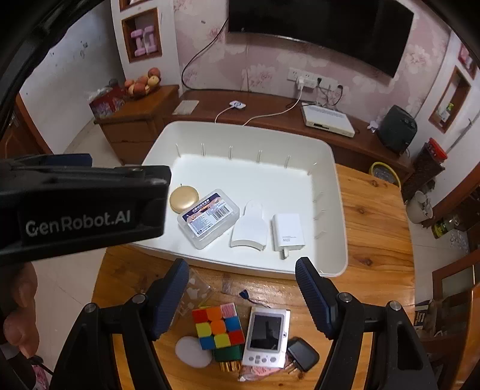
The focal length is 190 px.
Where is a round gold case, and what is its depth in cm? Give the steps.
Pixel: (184, 197)
Edges: (170, 208), (194, 189)
Size in the image = sqrt((194 - 170)^2 + (208 - 189)^2) = 31 px
Physical size ≈ 5.3 cm
Distance from the camera = focal length * physical size / size in the image = 190 * 5.3 / 31 = 32.5 cm
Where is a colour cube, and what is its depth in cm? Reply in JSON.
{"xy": [218, 327], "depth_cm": 18.5}
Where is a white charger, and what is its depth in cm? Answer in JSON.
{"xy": [287, 228], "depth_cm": 27.7}
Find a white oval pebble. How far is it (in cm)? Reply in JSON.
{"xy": [192, 351], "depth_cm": 19.1}
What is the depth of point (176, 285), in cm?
9.2
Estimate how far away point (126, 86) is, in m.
0.797
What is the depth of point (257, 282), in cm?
26.4
